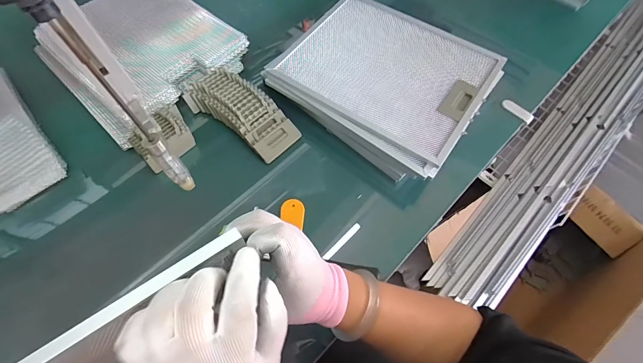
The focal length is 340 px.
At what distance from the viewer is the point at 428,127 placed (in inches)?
21.97

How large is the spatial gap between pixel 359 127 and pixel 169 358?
0.431m

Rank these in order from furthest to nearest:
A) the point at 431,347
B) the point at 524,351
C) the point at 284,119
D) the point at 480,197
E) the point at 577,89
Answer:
the point at 577,89
the point at 480,197
the point at 284,119
the point at 431,347
the point at 524,351

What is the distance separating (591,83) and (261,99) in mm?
897

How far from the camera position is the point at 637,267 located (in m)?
0.979

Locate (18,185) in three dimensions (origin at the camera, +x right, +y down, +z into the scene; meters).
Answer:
(-0.480, 0.006, 0.507)

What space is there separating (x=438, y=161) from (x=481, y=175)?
1.198 feet

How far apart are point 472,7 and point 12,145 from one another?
1.121m

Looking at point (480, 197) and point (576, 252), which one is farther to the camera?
point (576, 252)

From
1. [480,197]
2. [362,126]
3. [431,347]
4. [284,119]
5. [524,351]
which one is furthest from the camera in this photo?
[480,197]

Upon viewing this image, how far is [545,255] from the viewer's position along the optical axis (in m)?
1.042

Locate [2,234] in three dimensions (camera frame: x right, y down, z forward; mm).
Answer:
(-988, 164, 992)

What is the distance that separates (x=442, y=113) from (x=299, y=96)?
24.2cm

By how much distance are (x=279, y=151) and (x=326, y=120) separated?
0.099 m

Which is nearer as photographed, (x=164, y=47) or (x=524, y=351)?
(x=524, y=351)

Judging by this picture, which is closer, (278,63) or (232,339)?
(232,339)

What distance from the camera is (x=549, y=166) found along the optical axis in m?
0.812

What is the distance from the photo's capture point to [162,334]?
0.198 m

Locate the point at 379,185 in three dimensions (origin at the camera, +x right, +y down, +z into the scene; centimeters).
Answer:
(10.6, 0.6, 62.9)

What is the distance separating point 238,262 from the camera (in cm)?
22.7

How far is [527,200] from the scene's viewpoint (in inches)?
30.74

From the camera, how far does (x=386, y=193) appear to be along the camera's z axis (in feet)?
2.072

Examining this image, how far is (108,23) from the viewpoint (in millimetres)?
630
